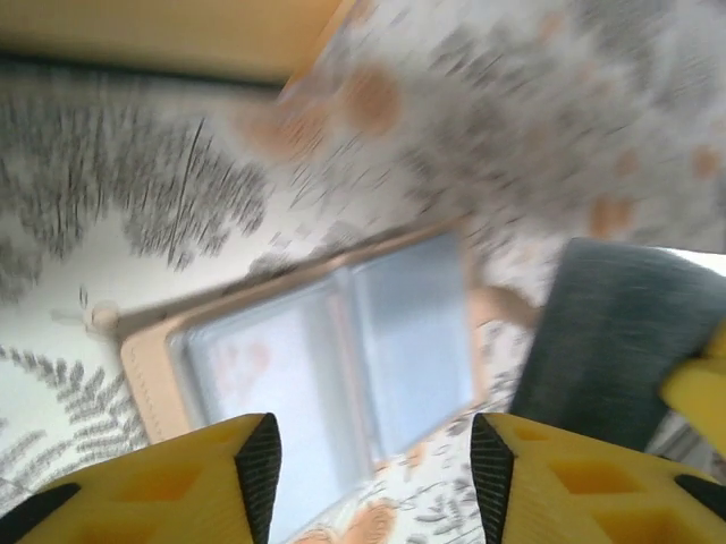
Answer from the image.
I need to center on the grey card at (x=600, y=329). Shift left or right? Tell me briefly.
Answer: Compared with the jaws, the grey card at (x=600, y=329) is off to the right.
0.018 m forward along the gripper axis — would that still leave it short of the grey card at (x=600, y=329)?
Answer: Yep
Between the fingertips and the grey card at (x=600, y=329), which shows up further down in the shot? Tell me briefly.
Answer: The fingertips are further down in the shot.
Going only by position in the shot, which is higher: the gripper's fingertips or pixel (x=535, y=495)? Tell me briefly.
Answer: In the shot, the gripper's fingertips appear higher than pixel (x=535, y=495).
